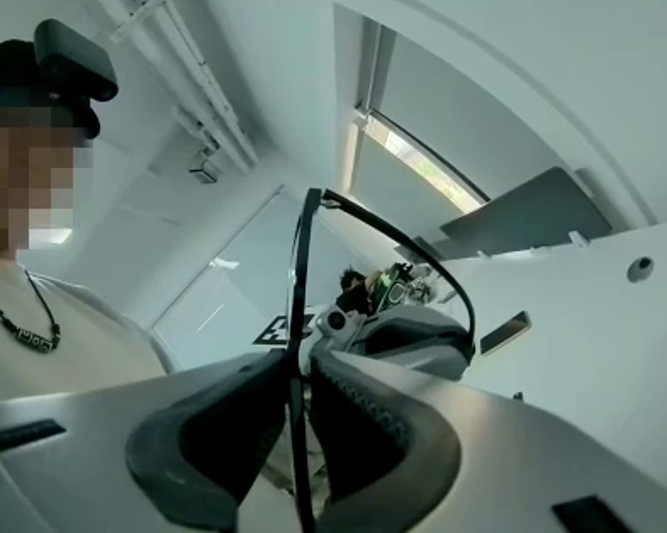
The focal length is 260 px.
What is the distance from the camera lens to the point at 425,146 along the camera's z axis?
1.23 m

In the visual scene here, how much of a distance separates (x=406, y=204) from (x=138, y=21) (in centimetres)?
209.4

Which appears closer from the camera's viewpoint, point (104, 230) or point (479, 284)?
point (479, 284)

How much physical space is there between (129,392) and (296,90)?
1.57 m

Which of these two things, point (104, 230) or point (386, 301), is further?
point (104, 230)

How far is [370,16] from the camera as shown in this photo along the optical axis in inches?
20.72

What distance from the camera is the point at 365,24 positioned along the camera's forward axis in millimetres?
716

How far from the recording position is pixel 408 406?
7.4cm

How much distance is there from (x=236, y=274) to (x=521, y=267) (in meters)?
2.37

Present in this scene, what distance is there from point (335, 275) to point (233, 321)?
113.8 cm

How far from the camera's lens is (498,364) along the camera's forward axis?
2.084 feet

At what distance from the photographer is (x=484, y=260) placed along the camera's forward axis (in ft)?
3.83

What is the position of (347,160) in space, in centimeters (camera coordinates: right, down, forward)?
(11.8, -80.9, 185.8)

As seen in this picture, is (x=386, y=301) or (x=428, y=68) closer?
(x=428, y=68)

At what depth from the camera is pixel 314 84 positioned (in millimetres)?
1049

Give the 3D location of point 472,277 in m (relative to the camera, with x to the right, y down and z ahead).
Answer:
(0.651, 0.064, 1.160)

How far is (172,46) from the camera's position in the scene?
38.87 inches
